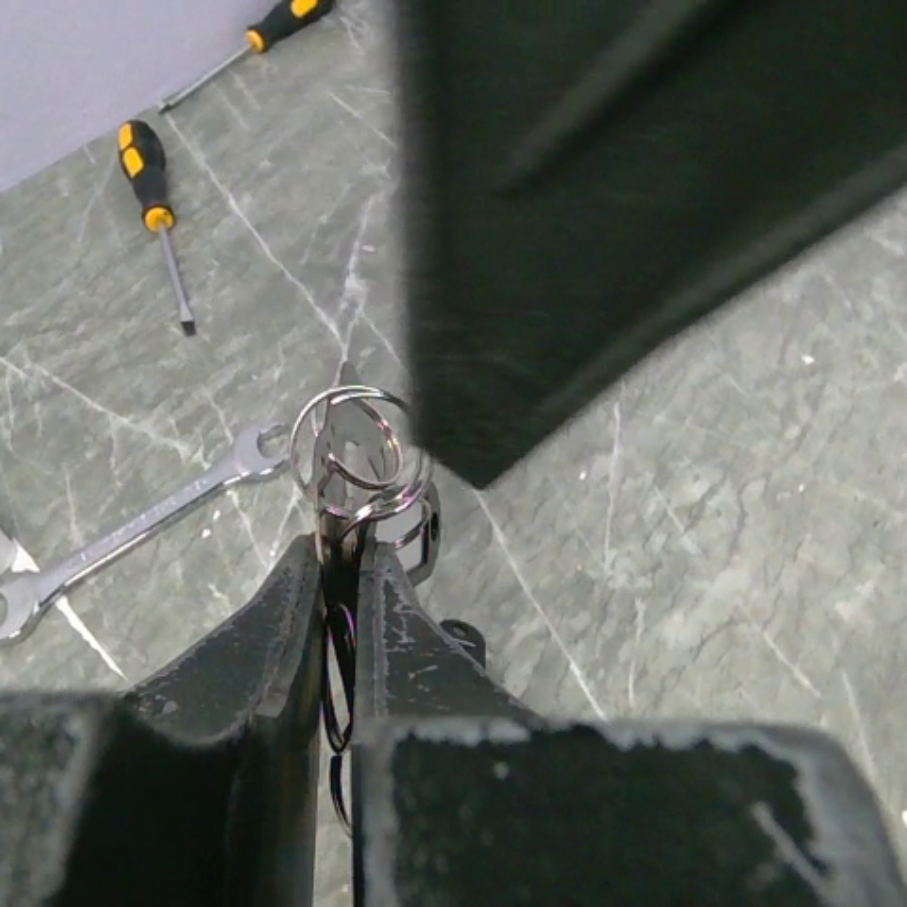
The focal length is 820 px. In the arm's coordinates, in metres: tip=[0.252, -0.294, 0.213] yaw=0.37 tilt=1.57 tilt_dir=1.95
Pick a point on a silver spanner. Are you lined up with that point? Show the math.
Silver spanner: at (27, 590)
Spot straight below the gripper: (350, 554)
Error right in the image: about -0.180 m
Error up in the image: about 0.107 m (as if seen from straight overhead; perspective puts the point's pixel below the landing spot)
Image right, in the arm's axes = (cos(yaw), sin(yaw)) = (cos(0.37), sin(0.37)) = (0.932, 0.362)
Image up, in the arm's axes = (-sin(yaw), cos(yaw)) = (-0.362, 0.932)
Move = error right * image right + error up * image up = -0.180 * (0.932, 0.362) + 0.107 * (-0.362, 0.932) = (-0.206, 0.035) m
New position = tip + move = (0.252, -0.294) + (-0.206, 0.035) = (0.046, -0.259) m
Length of the move = sqrt((-0.206)^2 + 0.035^2) = 0.209 m
Lined up (within 0.02 m)? 0.209 >= 0.02, so no
